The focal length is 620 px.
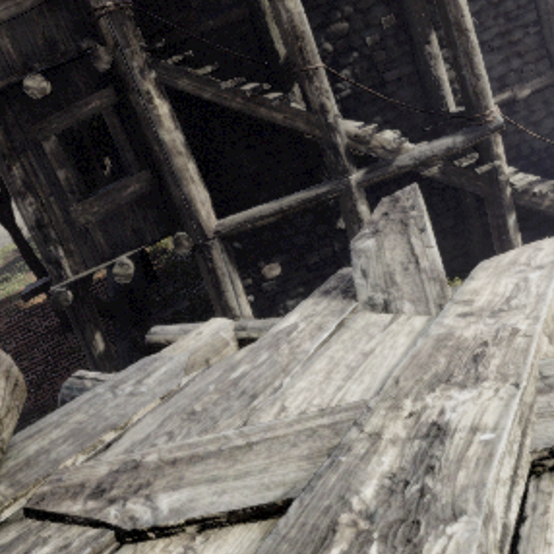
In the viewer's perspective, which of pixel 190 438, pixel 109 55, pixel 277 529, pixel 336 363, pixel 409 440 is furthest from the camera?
pixel 109 55

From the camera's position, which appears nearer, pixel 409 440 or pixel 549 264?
pixel 409 440

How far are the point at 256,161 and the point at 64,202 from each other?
371 cm

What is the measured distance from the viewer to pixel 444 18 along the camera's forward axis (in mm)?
9313

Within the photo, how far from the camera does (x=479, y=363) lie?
2.02 meters

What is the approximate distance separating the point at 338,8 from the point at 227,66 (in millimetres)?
2150

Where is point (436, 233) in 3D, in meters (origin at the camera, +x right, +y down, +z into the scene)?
(3.16, -0.81, 12.37)

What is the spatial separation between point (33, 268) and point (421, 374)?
57.7 ft

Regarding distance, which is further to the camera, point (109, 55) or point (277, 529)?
point (109, 55)

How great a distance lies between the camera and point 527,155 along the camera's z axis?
12.3 metres

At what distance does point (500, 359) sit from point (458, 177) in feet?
27.4

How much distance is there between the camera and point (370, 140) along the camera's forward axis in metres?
9.55

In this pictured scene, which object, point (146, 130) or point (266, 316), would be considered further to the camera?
point (266, 316)

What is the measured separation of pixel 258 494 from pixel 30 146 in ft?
28.0

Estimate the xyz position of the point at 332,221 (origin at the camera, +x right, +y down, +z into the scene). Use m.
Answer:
(1.05, -1.00, 11.88)

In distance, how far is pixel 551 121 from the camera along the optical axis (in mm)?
12103

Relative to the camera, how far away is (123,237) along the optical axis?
952 centimetres

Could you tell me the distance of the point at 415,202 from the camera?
3.89 m

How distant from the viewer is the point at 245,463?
1819mm

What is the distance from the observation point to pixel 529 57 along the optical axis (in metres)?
11.8

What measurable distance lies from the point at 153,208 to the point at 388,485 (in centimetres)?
846

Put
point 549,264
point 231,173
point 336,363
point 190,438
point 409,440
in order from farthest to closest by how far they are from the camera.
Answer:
point 231,173 > point 549,264 > point 336,363 > point 190,438 > point 409,440

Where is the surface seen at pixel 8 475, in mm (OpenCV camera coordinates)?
(-955, 713, 2161)
